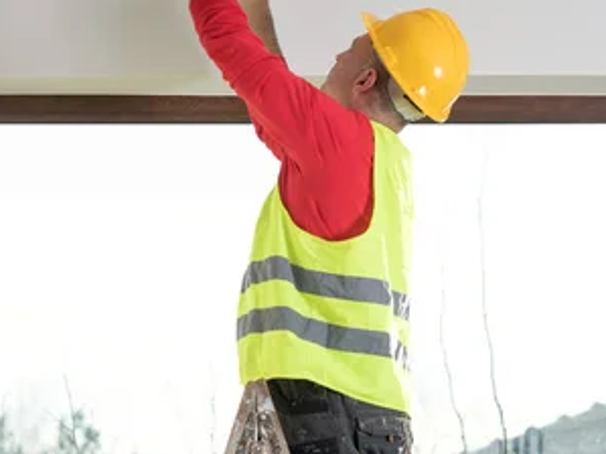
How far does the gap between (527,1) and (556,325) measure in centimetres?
80

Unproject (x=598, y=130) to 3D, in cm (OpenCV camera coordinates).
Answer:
(71, -23, 419)

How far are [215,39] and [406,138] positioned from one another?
0.99m

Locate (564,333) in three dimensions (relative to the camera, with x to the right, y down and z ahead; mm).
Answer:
(619, 252, 4165)

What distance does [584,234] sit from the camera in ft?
13.7

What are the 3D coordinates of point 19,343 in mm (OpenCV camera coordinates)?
(-658, 271, 3988)

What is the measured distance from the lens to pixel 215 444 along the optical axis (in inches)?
159

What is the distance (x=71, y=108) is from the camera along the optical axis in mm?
3978

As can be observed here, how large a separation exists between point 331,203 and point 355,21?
0.87m

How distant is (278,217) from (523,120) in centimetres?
120

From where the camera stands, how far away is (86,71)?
372cm

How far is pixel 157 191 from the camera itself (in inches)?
158

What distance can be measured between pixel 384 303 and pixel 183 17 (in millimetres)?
972

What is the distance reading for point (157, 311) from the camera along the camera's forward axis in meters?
4.03

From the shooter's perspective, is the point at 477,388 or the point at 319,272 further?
the point at 477,388

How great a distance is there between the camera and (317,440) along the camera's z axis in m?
3.02

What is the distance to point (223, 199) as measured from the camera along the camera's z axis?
13.3 ft

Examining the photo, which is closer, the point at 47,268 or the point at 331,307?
the point at 331,307

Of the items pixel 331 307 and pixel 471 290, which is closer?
pixel 331 307

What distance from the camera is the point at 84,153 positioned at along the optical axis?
13.1ft

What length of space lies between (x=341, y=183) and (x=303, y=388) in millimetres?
368
